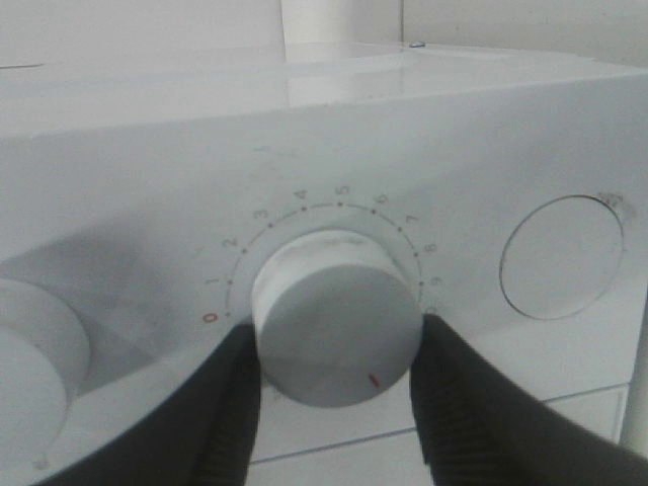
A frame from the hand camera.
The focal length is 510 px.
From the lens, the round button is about 13.0 cm away.
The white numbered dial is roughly 3.5 cm across.
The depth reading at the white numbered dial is 10.5 cm.
